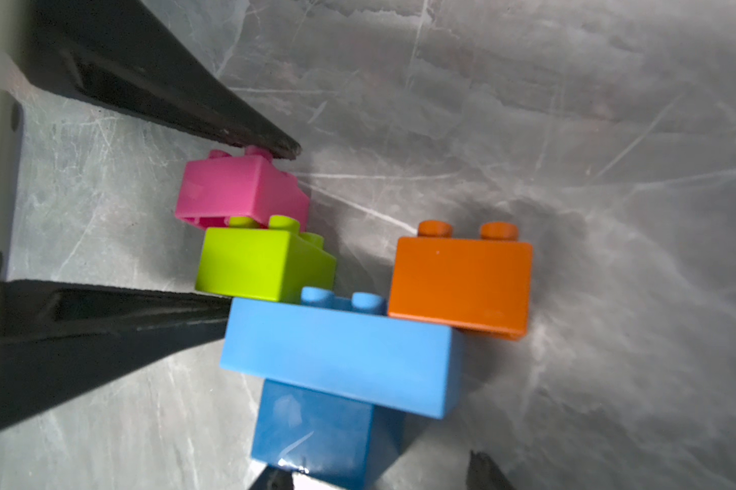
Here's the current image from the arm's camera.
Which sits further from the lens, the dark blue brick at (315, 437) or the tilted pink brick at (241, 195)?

Farther: the tilted pink brick

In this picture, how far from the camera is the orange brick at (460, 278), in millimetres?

The depth is 79 mm.

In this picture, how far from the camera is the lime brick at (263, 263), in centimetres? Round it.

The depth is 9 cm.

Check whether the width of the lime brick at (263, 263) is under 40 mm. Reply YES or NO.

YES

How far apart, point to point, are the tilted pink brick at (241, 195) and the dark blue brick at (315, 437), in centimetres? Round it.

roughly 7 cm

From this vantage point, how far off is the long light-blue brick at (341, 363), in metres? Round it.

Close to 0.08 m.

